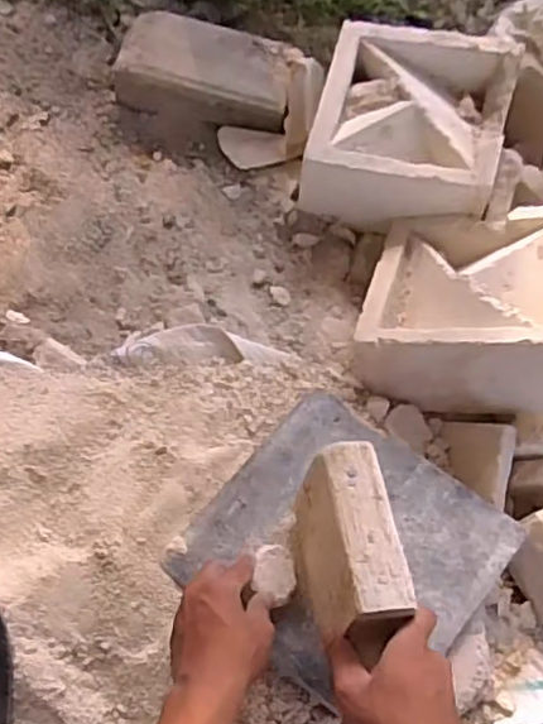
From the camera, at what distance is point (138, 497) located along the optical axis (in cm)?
65.3

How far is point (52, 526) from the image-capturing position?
0.648m

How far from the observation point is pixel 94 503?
65.4 centimetres

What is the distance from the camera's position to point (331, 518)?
1.857ft

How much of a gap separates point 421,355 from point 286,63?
16.17 inches

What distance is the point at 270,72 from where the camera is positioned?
0.964 meters

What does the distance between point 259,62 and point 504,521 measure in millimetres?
606

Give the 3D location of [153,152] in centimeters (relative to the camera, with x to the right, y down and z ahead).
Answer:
(-15.0, -24.5, 96.5)

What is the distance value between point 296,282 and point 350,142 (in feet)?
0.507

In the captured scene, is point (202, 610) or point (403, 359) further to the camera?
point (403, 359)

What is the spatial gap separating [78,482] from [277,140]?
1.640ft

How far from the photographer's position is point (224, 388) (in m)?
0.750

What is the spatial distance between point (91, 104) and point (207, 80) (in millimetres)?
152

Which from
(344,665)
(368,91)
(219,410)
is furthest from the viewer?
(368,91)

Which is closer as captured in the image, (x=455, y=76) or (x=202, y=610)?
(x=202, y=610)

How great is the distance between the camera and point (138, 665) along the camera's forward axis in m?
0.587

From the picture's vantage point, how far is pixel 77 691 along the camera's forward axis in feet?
1.871

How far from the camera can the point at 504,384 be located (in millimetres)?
755

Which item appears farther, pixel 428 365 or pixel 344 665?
pixel 428 365

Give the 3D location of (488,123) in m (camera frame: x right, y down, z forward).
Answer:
(0.230, -0.247, 0.923)

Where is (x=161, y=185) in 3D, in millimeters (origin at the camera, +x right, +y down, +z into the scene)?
(-138, -201, 937)

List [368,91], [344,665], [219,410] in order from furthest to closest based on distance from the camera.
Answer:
[368,91] > [219,410] > [344,665]

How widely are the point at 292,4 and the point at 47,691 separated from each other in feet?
2.994
